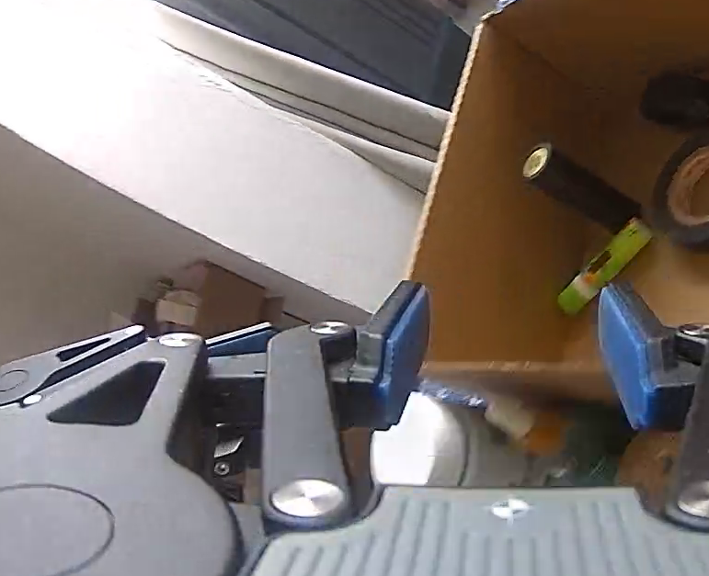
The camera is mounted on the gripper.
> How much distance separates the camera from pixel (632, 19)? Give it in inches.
About 13.5 inches.
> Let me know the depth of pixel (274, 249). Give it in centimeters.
About 123.7 centimeters.
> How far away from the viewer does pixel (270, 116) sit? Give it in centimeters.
About 127.5 centimeters.
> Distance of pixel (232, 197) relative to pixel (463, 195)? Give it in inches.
About 34.8 inches.
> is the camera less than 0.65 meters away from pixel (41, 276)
No.
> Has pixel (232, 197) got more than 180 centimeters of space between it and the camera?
No.
